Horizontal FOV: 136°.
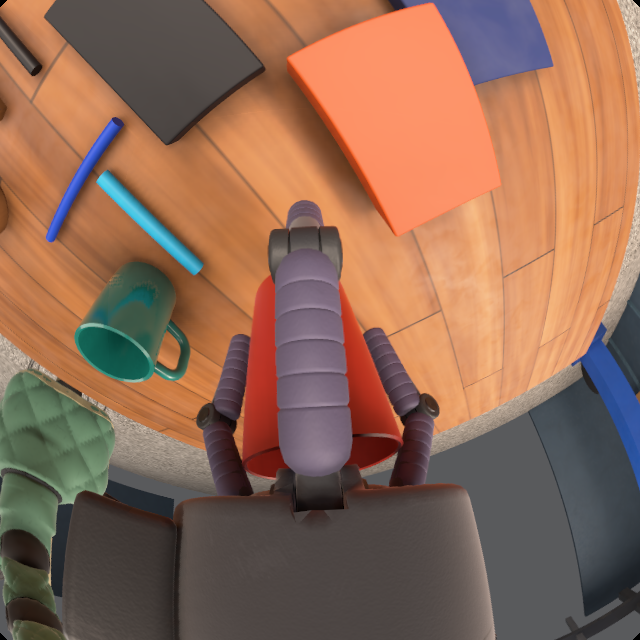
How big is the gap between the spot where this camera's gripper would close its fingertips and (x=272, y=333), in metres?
0.026

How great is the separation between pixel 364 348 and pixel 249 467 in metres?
0.071

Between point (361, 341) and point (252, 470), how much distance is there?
0.245 feet

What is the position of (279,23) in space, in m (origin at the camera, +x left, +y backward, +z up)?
(0.026, -0.094, 0.188)

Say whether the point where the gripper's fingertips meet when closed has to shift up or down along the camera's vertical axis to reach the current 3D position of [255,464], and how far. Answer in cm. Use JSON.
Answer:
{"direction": "down", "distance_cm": 6.7}

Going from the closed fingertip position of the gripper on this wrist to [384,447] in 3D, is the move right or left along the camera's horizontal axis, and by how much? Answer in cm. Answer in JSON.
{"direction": "right", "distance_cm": 3.5}

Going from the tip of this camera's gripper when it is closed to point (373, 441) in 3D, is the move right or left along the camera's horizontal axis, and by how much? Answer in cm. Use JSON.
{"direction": "right", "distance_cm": 3.1}

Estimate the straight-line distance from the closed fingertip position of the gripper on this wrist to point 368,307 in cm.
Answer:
16.0

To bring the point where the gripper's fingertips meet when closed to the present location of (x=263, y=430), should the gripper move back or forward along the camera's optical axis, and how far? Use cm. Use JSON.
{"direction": "back", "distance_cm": 4.9}

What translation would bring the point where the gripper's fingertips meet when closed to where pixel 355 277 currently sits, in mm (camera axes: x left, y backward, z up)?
(-39, -119, 36)

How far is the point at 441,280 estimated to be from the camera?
0.265 m

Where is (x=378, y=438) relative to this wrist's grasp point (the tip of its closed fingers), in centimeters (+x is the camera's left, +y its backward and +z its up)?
(-3.3, 1.5, -6.0)

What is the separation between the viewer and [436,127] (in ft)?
0.380

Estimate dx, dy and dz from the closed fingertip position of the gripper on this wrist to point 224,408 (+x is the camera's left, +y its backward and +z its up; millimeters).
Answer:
(38, 20, -44)

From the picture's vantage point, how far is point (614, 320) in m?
2.057

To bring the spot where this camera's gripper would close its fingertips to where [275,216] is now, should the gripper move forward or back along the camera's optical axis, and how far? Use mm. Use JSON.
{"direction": "forward", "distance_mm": 67}

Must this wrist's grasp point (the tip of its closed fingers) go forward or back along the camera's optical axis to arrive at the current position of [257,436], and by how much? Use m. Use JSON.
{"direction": "back", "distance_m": 0.048}

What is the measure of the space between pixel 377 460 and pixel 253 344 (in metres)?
0.081

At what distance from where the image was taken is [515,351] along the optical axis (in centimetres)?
39.8

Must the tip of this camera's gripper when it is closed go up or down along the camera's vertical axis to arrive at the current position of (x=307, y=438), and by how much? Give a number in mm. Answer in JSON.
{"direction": "down", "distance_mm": 23}
